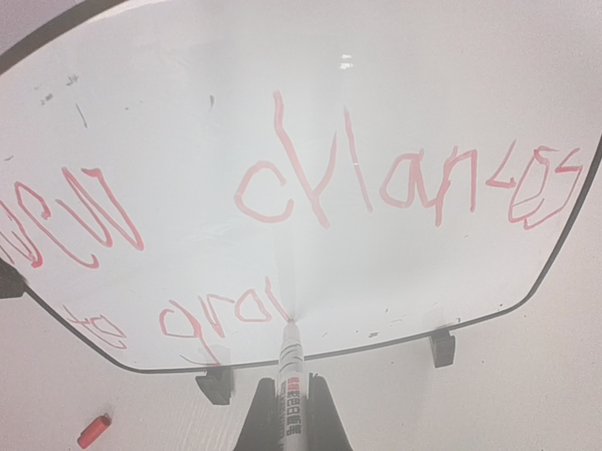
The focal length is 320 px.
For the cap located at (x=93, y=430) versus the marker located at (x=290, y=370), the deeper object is the cap.
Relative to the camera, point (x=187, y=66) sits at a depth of 7.3 centimeters.
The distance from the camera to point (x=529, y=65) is 7.1 centimeters.
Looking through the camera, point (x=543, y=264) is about 14.8 centimeters away.
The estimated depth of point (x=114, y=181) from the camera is 9.6 centimeters.
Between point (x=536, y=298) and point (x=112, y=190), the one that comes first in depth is point (x=112, y=190).
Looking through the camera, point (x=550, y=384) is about 17.4 centimeters away.
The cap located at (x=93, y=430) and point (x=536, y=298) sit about 38.2 centimeters from each other.
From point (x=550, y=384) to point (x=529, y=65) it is 23.4 centimeters.
